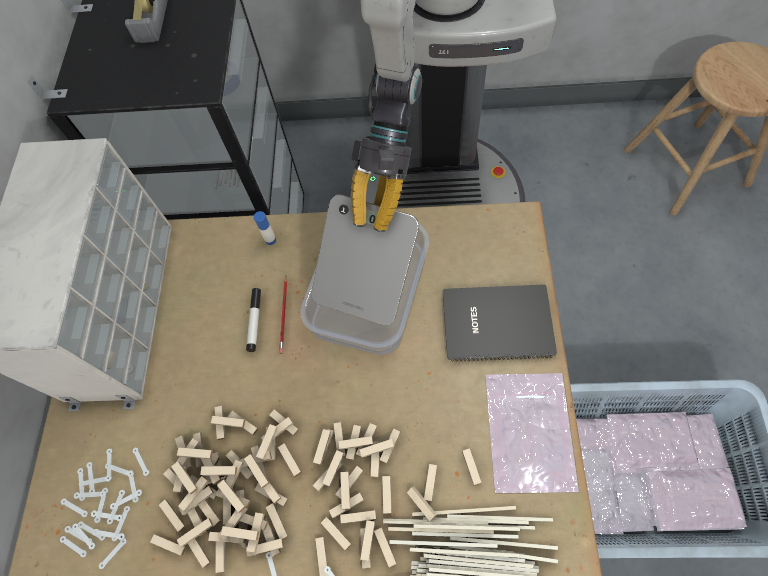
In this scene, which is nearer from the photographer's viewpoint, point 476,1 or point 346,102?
point 476,1

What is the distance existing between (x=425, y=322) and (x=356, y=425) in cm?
24.8

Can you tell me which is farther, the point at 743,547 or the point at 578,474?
the point at 743,547

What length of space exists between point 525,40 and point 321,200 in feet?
3.929

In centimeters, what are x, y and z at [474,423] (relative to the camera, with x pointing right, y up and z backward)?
(16.8, -25.2, -105.9)

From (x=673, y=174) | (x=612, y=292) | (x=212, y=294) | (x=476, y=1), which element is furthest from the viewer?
(x=673, y=174)

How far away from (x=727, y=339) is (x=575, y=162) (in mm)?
820

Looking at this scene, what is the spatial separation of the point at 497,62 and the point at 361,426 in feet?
2.499

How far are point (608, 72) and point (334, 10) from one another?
1.058 meters

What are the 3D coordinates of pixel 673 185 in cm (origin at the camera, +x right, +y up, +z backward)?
(106.8, 37.8, -210.4)

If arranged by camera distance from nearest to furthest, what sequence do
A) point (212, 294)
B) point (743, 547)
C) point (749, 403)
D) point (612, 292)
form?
point (212, 294) < point (743, 547) < point (749, 403) < point (612, 292)

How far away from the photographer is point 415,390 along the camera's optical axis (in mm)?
1094

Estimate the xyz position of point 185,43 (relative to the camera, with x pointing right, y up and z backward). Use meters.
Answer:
(-0.460, 0.567, -1.323)

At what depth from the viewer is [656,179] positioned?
2120 millimetres

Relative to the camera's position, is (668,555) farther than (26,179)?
Yes

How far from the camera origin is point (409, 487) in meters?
1.017

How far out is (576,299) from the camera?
1.931 metres

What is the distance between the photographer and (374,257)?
1041 millimetres

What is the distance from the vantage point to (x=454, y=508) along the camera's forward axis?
99.7 cm

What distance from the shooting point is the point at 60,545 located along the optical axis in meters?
1.012

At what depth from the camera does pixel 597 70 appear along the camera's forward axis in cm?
215.9

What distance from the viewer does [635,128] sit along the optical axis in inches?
87.76

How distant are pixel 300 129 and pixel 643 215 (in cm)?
136.3
